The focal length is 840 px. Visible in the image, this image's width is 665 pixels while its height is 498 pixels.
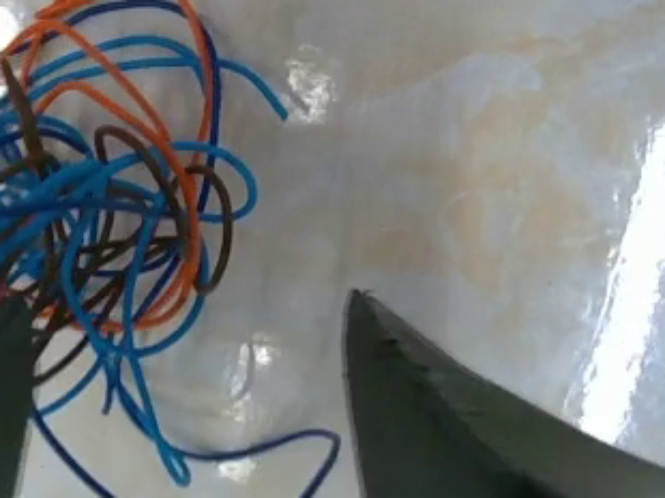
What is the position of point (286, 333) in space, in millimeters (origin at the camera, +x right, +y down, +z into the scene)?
(-11, 20, 202)

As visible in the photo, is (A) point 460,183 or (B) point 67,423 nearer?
(A) point 460,183

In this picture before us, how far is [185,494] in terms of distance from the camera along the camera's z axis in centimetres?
21.3

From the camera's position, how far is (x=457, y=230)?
193 mm

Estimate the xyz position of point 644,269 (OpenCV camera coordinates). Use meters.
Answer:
(0.066, 0.004, 0.190)

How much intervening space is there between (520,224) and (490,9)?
1.84 inches

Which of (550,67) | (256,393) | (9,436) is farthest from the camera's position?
(256,393)

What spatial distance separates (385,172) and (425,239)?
17mm

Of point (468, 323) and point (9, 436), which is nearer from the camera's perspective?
point (9, 436)

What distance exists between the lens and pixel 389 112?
7.46 inches

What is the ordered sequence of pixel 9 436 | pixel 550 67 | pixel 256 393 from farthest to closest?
pixel 256 393, pixel 550 67, pixel 9 436

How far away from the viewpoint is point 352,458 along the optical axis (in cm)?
20.5

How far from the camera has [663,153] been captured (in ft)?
0.606

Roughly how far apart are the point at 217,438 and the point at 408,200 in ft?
0.246

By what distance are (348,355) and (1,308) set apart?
6.0 centimetres

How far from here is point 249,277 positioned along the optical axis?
0.657 feet

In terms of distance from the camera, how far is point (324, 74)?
189mm

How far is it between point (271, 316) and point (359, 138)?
0.154ft

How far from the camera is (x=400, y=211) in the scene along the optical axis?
0.193 meters

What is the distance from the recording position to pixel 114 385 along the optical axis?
20.2 centimetres

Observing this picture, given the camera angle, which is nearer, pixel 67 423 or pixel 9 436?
pixel 9 436

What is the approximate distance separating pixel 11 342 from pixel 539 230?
11.7 centimetres

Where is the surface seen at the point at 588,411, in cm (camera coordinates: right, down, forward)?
(5.6, 3.5, 19.7)
